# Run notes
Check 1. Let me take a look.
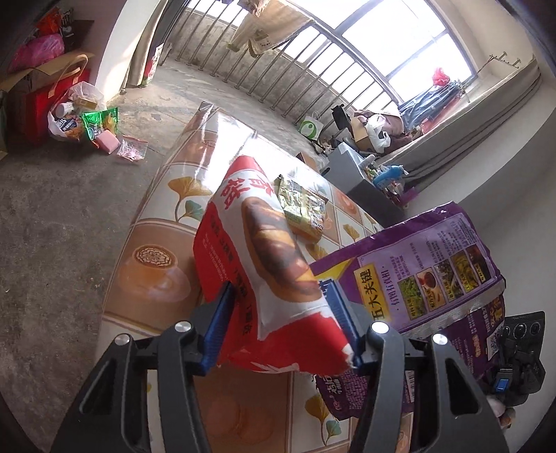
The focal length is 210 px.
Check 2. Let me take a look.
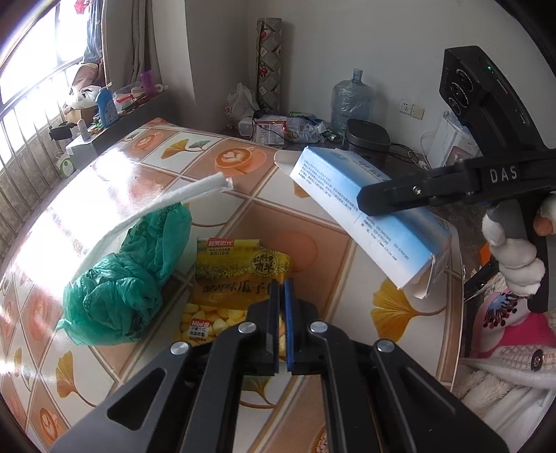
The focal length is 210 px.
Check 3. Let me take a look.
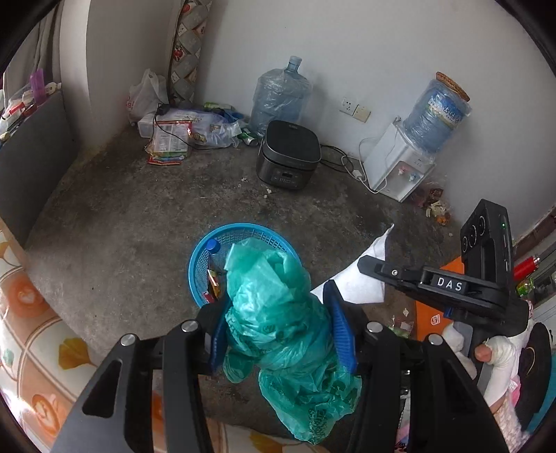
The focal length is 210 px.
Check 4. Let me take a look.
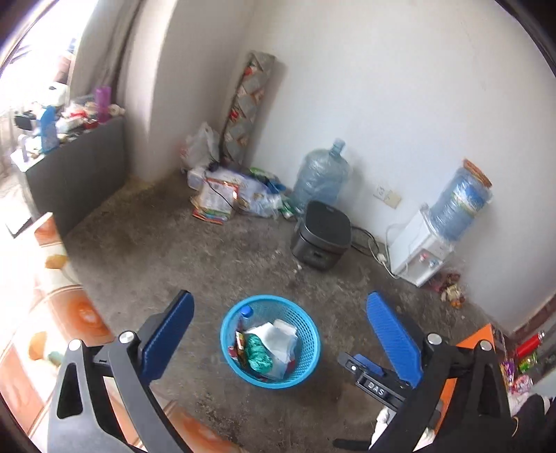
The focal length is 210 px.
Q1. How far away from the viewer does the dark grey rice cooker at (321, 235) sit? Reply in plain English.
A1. Roughly 85.7 centimetres from the viewpoint.

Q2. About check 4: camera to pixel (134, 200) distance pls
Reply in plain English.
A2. Its depth is about 90.1 centimetres.

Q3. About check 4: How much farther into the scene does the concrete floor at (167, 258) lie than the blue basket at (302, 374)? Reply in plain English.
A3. Just about 33.5 centimetres.

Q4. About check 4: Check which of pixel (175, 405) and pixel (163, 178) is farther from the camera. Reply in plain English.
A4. It's pixel (163, 178).

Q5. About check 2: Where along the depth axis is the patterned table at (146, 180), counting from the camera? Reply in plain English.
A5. 22.4 centimetres.

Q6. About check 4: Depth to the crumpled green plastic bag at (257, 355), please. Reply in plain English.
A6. It's roughly 45.8 centimetres from the lens.

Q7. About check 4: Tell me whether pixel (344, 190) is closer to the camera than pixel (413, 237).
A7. no

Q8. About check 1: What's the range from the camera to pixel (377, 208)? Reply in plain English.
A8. Approximately 119.1 centimetres.

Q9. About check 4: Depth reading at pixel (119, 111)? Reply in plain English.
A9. About 67.4 centimetres.

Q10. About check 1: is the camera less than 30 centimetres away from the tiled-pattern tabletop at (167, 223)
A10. yes

